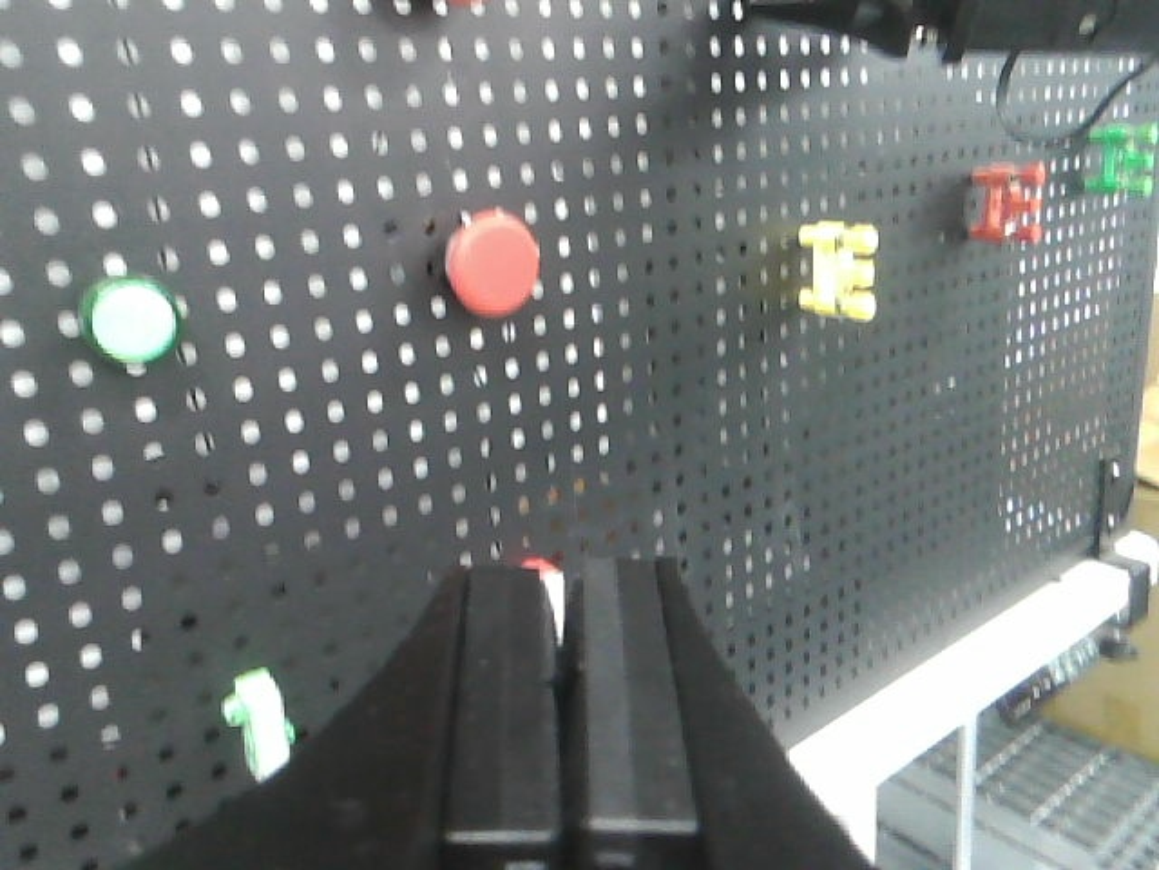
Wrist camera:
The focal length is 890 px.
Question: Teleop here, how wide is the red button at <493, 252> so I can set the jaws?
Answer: Around 38 millimeters

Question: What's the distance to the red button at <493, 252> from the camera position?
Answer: Around 332 millimeters

